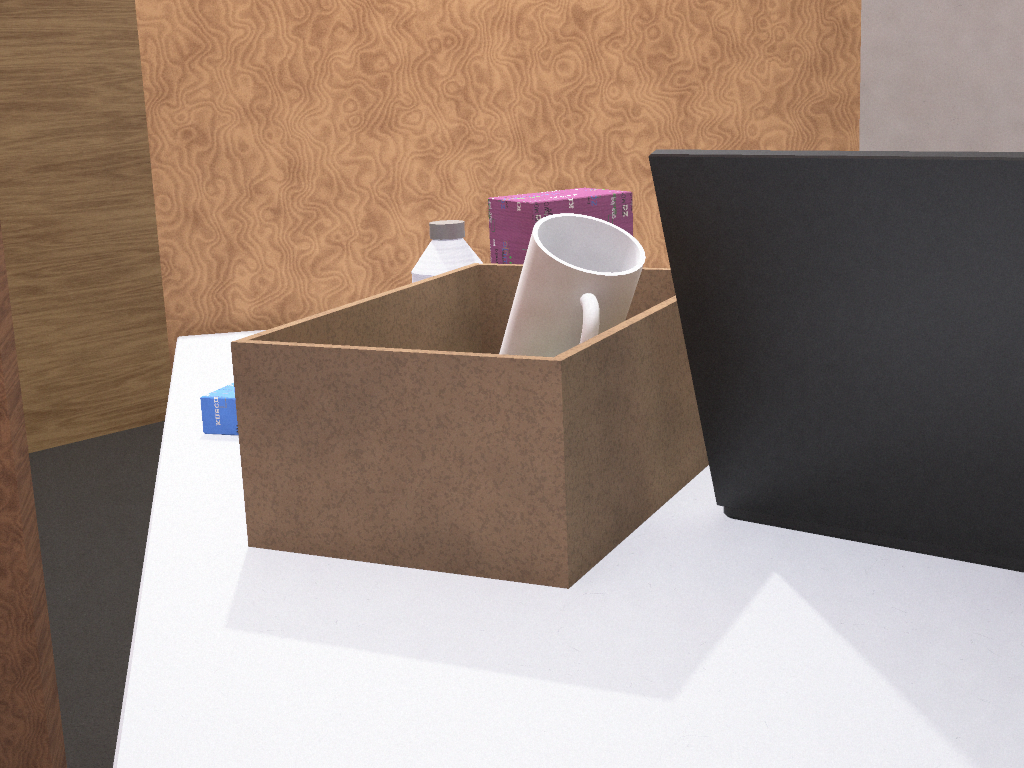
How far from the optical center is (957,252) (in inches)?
25.84

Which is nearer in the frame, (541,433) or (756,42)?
(541,433)

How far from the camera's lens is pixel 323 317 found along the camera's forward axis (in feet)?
2.817

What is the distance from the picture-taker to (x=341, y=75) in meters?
1.456

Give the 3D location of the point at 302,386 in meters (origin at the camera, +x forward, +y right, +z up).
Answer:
(0.773, -0.114, -0.001)

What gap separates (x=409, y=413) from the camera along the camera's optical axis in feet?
2.453

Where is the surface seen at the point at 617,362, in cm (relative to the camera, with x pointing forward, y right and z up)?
(77.3, 5.8, 1.2)

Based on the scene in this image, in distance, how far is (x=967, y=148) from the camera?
4101 mm

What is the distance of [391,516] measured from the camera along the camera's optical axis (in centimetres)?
76.7

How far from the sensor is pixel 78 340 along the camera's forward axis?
4.625 meters

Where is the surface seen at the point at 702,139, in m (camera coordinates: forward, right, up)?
(1.547, 0.208, 0.267)

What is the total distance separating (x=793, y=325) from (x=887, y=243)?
7.5cm

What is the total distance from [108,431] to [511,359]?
4257mm

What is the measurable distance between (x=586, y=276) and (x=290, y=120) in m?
0.685

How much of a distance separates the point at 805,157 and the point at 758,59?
0.905 metres

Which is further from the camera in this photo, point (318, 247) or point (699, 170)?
point (318, 247)

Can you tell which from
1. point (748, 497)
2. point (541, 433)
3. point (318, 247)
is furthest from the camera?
point (318, 247)

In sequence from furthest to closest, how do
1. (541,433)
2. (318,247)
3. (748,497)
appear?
(318,247) > (748,497) > (541,433)

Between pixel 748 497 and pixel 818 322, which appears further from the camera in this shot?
pixel 748 497

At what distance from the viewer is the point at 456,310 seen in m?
1.015

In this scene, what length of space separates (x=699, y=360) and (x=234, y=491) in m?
0.327

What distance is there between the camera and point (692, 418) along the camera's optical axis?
89.9 centimetres

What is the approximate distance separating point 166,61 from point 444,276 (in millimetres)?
574
